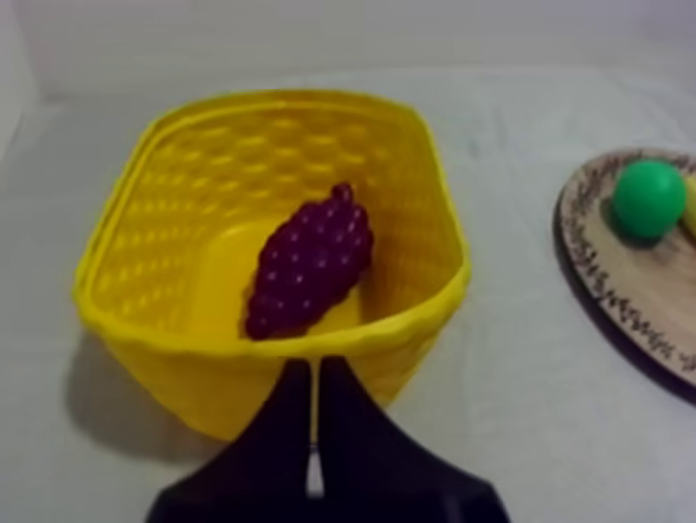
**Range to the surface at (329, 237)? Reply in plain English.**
The distance between the lens and the surface at (329, 237) is 357 millimetres.

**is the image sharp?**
No, it's soft and blurry overall.

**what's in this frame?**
A yellow basket holding a purple bunch of grapes, with a patterned round plate off to the right and dark gripper fingers at the bottom.

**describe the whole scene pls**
The wrist view looks down at a pale, whitish surface with a yellow basket on it, and a purple grape bunch lies inside the basket. On the right, partly cut off, is a round plate with a dark decorative rim, holding a green ball-like object and part of something yellow. The dark gripper fingers show at the bottom edge, in front of the basket.

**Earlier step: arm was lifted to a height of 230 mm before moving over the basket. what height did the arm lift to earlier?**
It lifted to 230 mm.

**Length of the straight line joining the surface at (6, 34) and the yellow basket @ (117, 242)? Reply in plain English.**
The distance separating the surface at (6, 34) and the yellow basket @ (117, 242) is roughly 481 millimetres.

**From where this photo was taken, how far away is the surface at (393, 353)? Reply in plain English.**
The camera is separated from the surface at (393, 353) by 234 millimetres.

